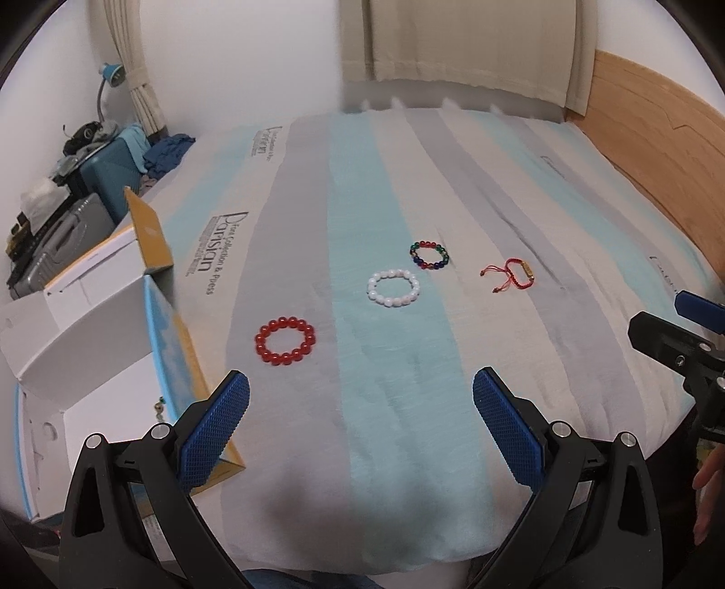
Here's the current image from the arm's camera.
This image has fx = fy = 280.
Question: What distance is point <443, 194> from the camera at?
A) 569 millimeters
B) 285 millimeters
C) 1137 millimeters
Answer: A)

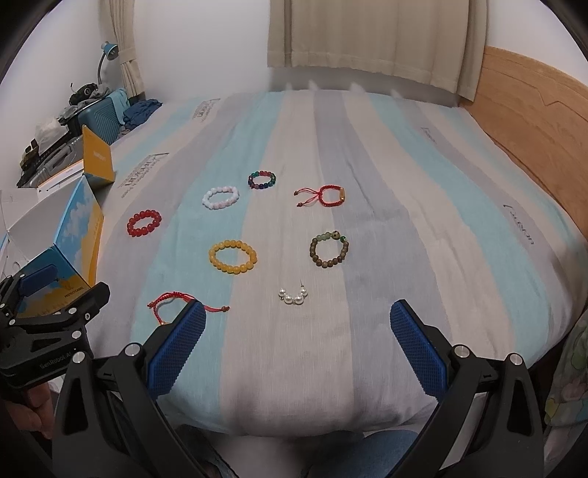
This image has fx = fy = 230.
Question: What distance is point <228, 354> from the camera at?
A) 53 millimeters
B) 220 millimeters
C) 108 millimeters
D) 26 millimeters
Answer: B)

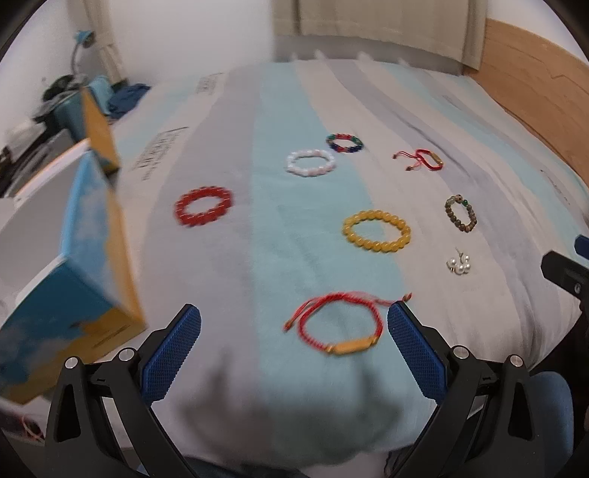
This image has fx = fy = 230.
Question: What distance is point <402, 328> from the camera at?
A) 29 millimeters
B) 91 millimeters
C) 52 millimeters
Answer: B)

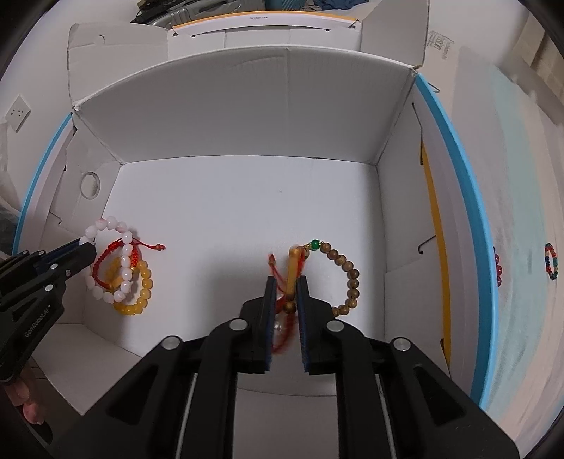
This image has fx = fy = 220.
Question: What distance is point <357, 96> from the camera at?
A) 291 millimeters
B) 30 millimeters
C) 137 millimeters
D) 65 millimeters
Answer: C)

